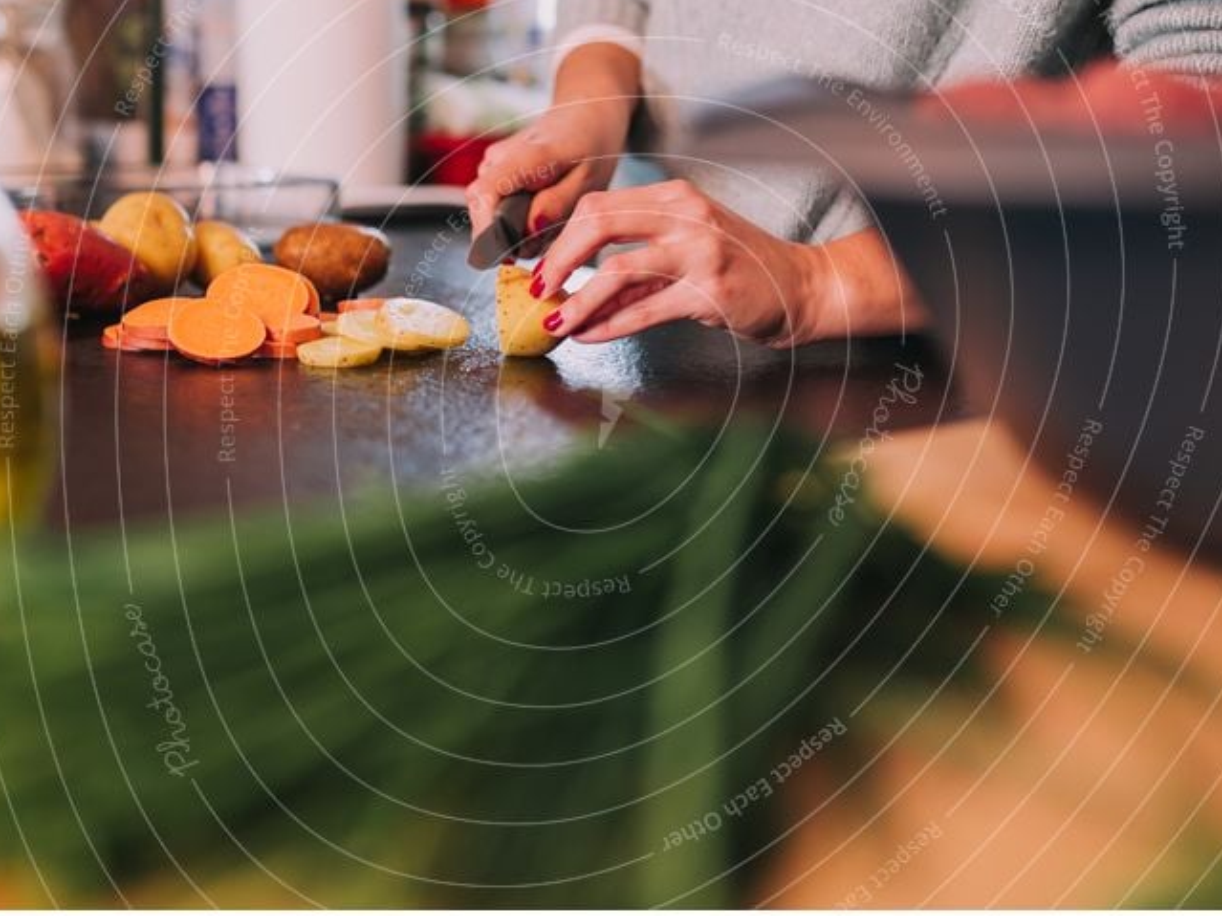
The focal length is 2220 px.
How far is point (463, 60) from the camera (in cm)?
151.3
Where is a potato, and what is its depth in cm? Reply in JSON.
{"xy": [335, 257], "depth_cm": 153.4}
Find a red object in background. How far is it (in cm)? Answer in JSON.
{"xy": [83, 264], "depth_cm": 151.4}
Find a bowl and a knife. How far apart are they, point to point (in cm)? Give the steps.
Bowl: at (194, 192), depth ≈ 157.7 cm
Knife: at (509, 236), depth ≈ 154.7 cm
Offset across the image ≈ 22.8 cm
Depth offset = 157.7 - 154.7 = 3.0 cm
Total distance = √(offset across the image² + depth offset²) = √(22.8² + 3.0²) = 23.0 cm
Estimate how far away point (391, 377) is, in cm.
149.2
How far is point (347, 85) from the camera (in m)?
1.536
